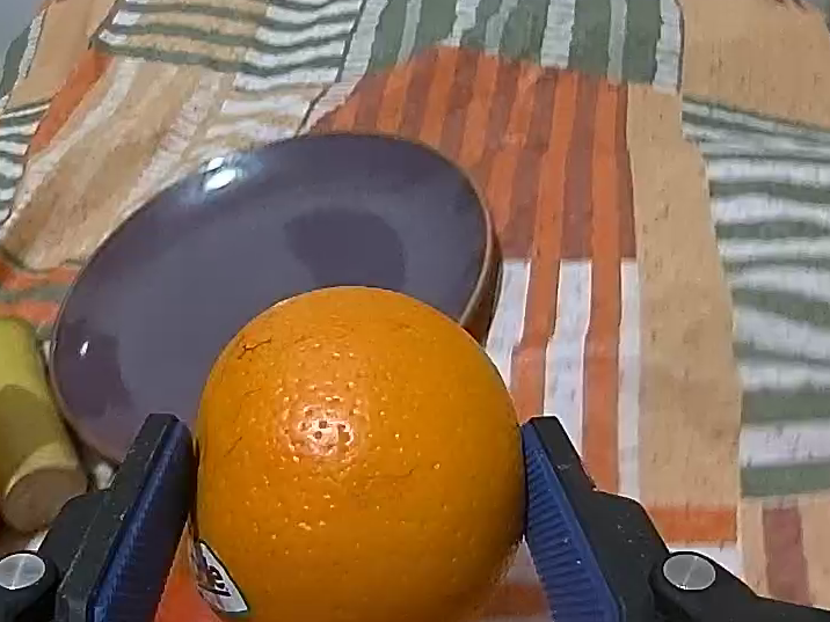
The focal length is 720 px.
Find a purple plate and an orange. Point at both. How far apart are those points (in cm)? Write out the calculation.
Purple plate: at (281, 220), depth: about 33.1 cm
Orange: at (357, 503), depth: about 9.3 cm
Difference across the image: about 6.0 cm
Depth difference = 33.1 - 9.3 = 23.8 cm
Distance = sqrt(difference across the image^2 + depth difference^2) = sqrt(6.0^2 + 23.8^2) = 24.5 cm
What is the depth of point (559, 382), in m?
0.223
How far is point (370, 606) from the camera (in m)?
0.092
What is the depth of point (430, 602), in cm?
9.4
